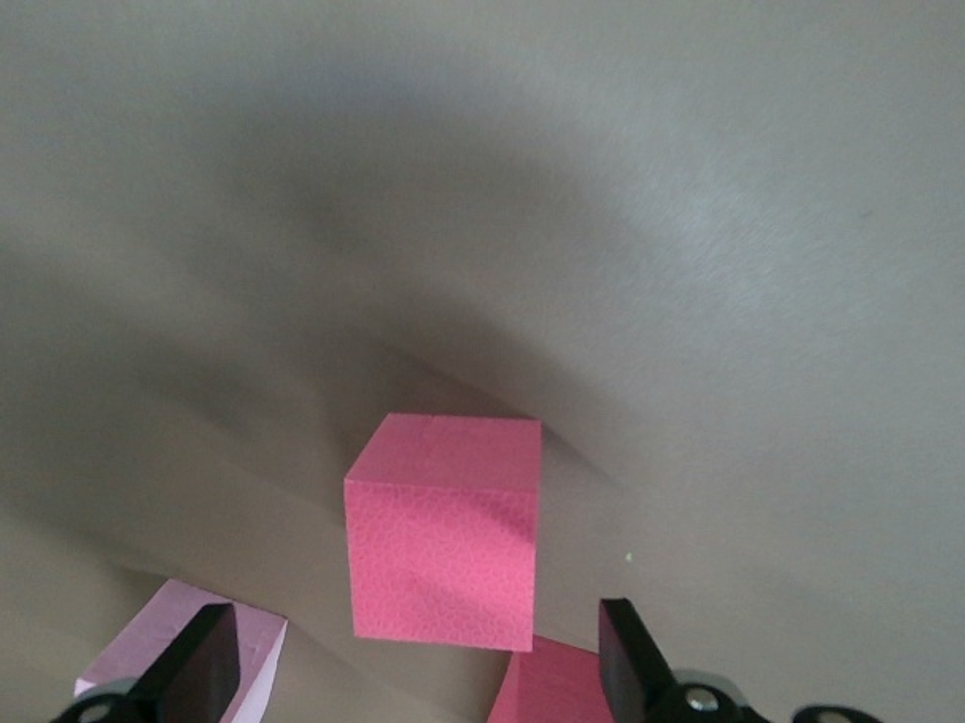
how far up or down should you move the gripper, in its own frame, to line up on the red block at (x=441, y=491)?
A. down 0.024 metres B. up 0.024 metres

B.

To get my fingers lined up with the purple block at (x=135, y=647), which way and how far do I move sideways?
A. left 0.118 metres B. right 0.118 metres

A.

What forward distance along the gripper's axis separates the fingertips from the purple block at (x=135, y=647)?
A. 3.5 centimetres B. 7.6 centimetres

B.

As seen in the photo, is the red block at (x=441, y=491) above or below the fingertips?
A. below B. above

B.

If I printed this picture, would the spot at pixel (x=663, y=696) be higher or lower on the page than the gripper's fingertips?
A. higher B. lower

B.

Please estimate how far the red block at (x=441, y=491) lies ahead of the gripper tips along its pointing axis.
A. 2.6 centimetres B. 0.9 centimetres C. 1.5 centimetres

A.

